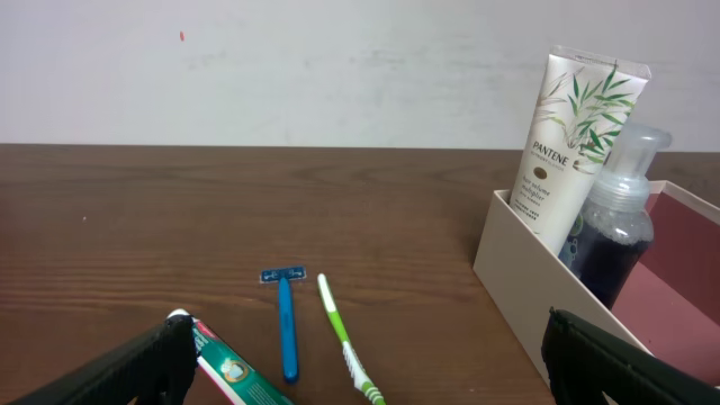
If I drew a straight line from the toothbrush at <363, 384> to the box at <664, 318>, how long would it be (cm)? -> approx 27.8 centimetres
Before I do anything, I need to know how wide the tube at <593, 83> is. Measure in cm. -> Around 5.8 centimetres, I'd say.
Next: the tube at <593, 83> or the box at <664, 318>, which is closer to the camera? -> That's the tube.
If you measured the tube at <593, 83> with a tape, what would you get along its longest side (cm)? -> Best guess, 12.4 centimetres.
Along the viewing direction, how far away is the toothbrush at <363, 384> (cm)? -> Somewhere near 24.8 centimetres.
